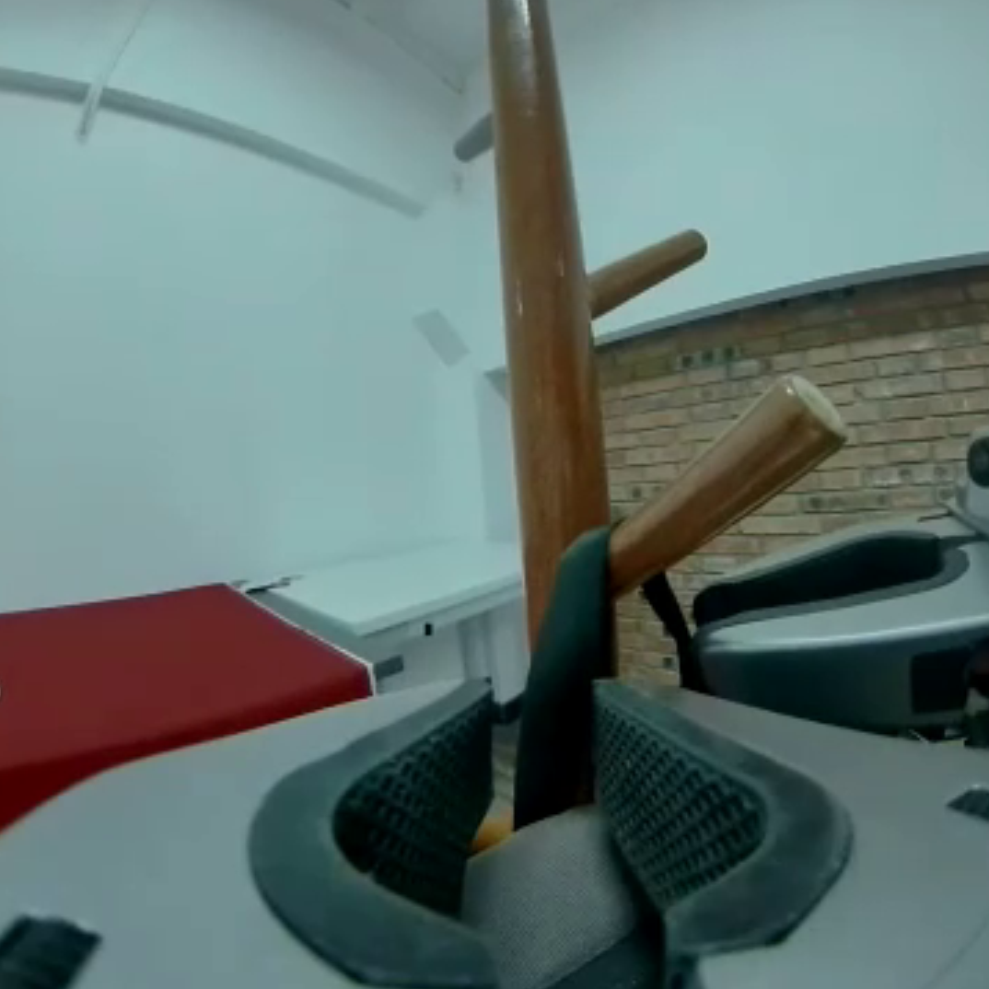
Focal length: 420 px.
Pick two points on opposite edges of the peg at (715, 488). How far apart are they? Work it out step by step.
True size ≈ 1.6 cm
Edges: (694, 458), (738, 521)
Apparent size = √((738 - 694)² + (521 - 458)²) = 77 px
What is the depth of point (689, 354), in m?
1.251
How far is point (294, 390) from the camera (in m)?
1.113
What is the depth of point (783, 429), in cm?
6.8
